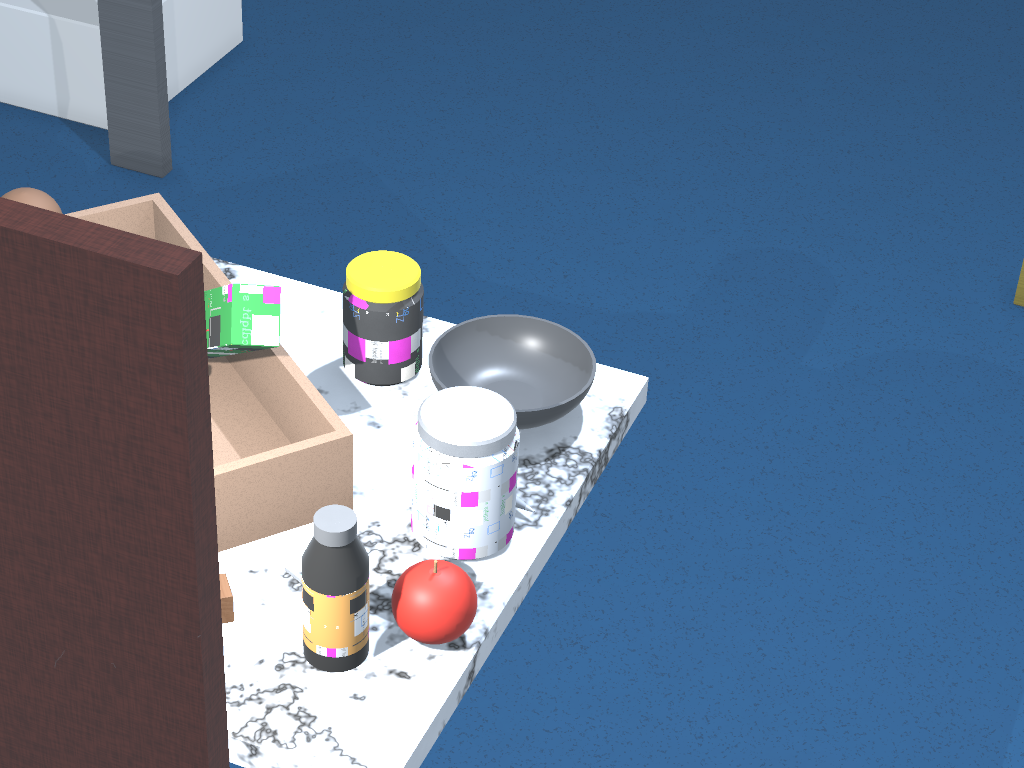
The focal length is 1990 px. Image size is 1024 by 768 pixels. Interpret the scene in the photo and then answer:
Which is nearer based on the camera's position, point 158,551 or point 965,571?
point 158,551

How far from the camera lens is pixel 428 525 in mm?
1509

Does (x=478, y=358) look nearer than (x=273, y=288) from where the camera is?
No

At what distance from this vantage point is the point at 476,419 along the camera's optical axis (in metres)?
1.480

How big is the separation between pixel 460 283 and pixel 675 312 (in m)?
0.363

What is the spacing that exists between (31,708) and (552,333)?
771mm

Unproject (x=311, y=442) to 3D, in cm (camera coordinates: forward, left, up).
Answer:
(151.3, 15.3, -4.5)

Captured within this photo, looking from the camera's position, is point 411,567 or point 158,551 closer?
point 158,551

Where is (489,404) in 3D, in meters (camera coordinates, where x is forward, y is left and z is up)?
(1.496, 0.017, -0.015)

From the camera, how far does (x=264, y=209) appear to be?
3503 millimetres

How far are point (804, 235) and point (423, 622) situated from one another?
2.222 metres

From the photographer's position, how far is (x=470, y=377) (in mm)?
1707

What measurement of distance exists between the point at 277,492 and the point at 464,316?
69.18 inches

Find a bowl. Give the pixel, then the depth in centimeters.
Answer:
(517, 364), 172.3 centimeters

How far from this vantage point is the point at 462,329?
1709mm

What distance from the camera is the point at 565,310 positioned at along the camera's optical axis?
3288 mm

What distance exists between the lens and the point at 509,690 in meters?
2.569

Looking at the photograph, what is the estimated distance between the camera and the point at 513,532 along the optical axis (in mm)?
1544
